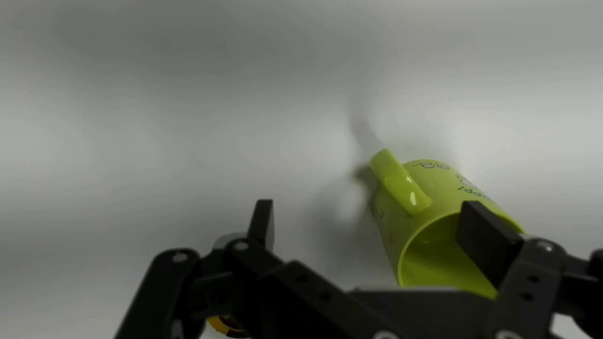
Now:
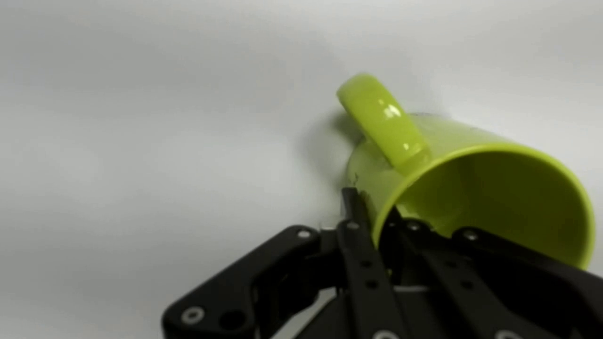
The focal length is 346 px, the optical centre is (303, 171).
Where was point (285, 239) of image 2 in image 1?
on the gripper
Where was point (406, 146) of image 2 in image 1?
moved
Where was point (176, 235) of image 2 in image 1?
out of view
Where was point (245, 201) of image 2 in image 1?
out of view
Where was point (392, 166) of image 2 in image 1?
moved
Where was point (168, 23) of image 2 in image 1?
out of view
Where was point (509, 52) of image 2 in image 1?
out of view
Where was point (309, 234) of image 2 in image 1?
on the gripper
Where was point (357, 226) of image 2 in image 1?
on the gripper
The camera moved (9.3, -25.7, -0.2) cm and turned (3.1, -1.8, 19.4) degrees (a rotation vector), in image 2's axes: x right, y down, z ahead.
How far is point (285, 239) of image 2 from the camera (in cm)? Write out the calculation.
Match in image 1: it moves with the camera, so can't triangulate
Depth by eye ≈ 11.8 cm
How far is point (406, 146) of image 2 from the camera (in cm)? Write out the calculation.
Match in image 1: it moved, so can't triangulate
Depth by eye ≈ 13.6 cm
